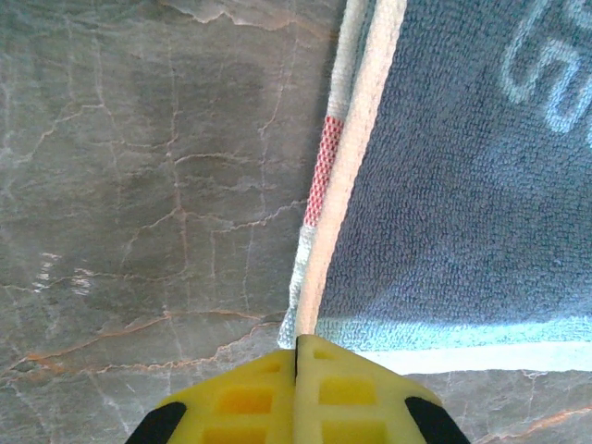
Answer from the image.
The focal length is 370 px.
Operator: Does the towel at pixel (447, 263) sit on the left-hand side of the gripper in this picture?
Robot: No
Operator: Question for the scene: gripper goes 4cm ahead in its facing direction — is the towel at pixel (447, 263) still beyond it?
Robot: No
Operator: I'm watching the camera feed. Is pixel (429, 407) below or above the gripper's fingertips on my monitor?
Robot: Below
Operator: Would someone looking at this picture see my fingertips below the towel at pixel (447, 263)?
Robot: Yes
